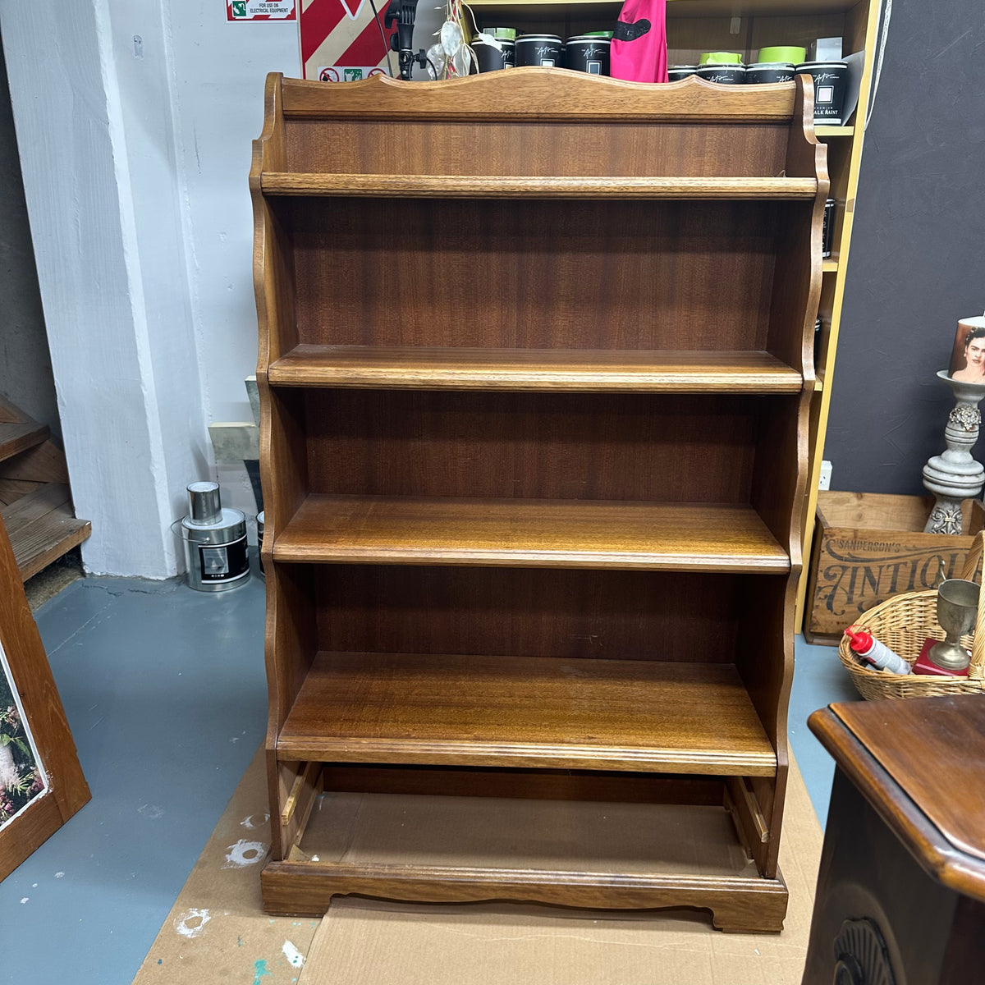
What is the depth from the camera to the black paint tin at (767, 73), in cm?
239.5
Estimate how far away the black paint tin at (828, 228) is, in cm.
251.8
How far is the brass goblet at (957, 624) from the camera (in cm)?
220.5
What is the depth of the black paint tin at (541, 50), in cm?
239.6
